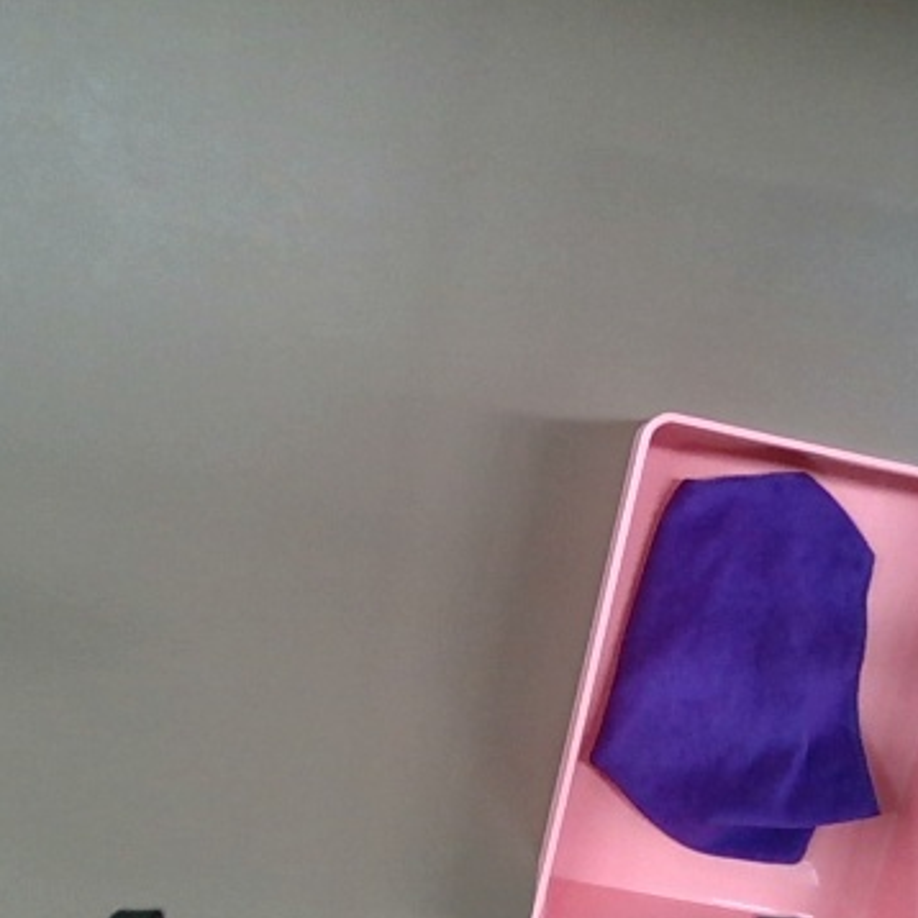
[request] depth of the cloth
I need it in centimeters. A rough figure will do.
[reply] 61
[request] The cloth — how long is it? I need it in centimeters. A rough figure will do.
[reply] 24
[request] Can you estimate how wide the cloth actually is? I need it in centimeters. A rough figure will do.
[reply] 15
